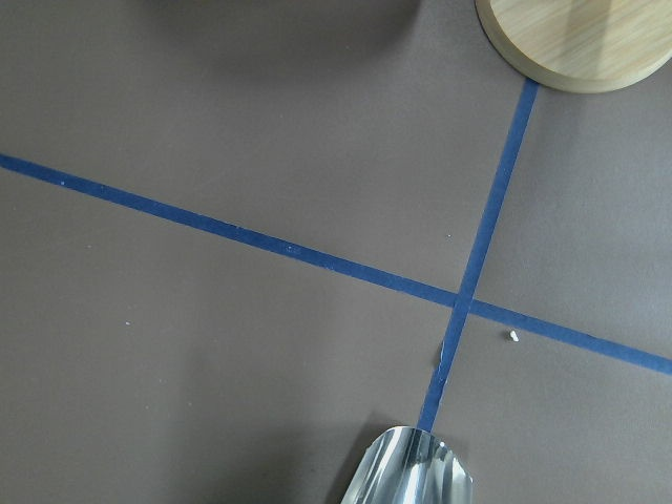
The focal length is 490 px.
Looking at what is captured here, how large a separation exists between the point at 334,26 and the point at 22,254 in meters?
0.27

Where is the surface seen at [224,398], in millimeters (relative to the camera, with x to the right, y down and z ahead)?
(-78, 102, 333)

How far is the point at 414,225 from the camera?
333mm

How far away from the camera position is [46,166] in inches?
13.41

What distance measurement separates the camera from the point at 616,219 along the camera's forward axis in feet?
1.08

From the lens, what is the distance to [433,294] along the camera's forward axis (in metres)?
0.33

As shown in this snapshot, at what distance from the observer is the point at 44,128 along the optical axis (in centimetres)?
34.1

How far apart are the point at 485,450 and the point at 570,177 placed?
194 mm

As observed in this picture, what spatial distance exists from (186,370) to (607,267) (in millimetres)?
296

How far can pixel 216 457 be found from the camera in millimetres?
332

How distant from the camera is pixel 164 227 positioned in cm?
33.7

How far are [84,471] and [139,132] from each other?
23.8 cm

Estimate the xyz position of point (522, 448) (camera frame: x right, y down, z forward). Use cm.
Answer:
(12.5, 13.4, 32.7)

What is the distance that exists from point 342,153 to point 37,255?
8.86 inches

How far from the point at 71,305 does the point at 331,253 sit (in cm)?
18.4

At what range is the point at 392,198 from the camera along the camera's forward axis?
33.4cm

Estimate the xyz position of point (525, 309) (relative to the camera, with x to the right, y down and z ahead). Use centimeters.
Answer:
(12.8, 4.0, 32.9)

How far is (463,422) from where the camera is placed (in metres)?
0.33
